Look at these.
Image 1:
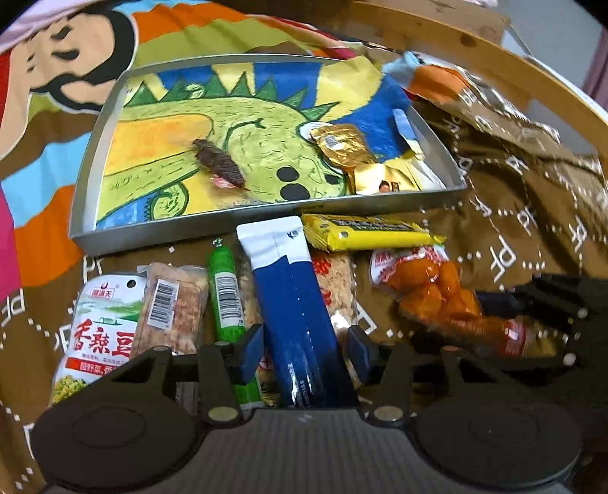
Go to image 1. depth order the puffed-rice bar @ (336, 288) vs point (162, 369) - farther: the puffed-rice bar @ (336, 288)
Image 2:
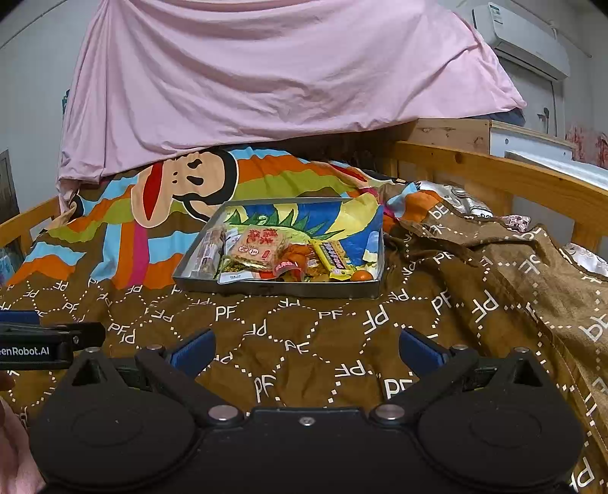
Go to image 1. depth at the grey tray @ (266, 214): 20 cm
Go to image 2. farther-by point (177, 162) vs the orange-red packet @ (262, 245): 24 cm
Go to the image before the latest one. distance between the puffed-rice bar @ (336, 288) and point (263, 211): 7 cm
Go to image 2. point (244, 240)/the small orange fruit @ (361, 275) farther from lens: point (244, 240)
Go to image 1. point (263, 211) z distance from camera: 20 cm
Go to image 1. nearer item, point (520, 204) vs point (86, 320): point (86, 320)
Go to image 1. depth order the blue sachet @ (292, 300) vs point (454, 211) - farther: point (454, 211)
